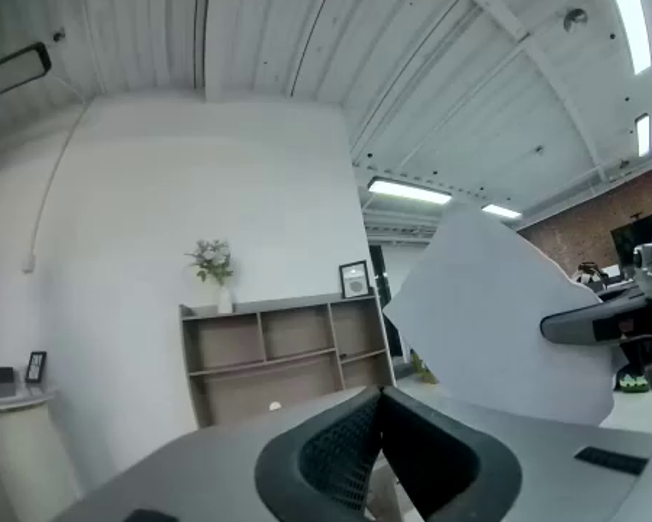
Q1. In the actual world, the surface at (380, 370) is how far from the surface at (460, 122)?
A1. 257 cm

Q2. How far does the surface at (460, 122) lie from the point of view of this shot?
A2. 193 cm

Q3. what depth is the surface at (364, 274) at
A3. 119 cm

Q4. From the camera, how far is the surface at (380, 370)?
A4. 108 cm

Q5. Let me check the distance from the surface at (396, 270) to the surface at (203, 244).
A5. 425 cm

